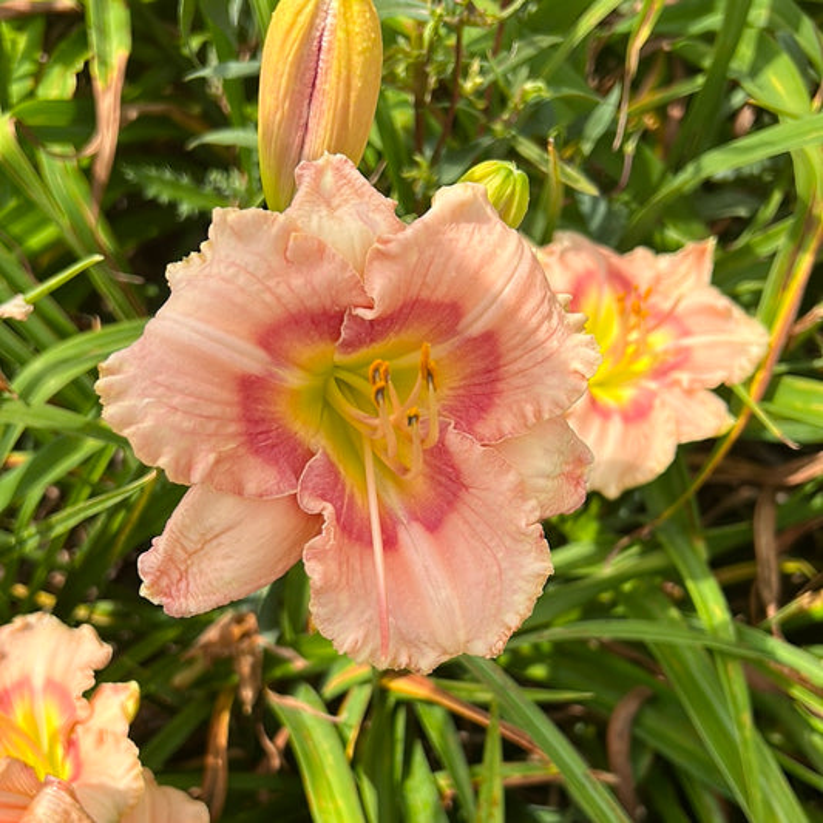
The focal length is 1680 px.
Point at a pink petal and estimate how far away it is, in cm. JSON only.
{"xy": [230, 355], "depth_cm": 40.2}
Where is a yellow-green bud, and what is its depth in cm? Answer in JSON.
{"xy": [502, 189], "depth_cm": 43.7}
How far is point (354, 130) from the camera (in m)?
0.427
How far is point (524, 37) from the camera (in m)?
0.549
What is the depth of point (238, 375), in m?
0.406
